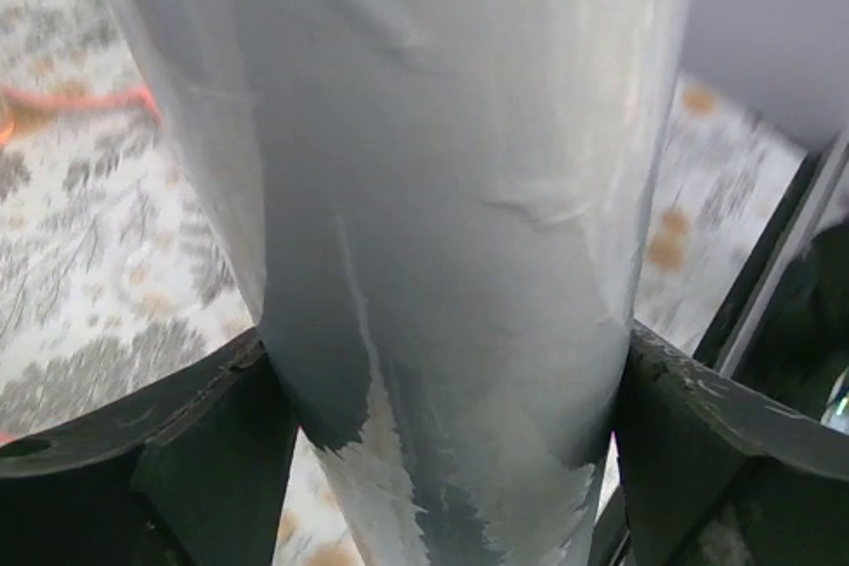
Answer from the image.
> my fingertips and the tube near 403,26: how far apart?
My estimate: 9.9 centimetres.
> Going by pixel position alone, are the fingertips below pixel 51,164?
Yes.
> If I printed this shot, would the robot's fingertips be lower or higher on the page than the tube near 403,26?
The robot's fingertips are lower in the shot.
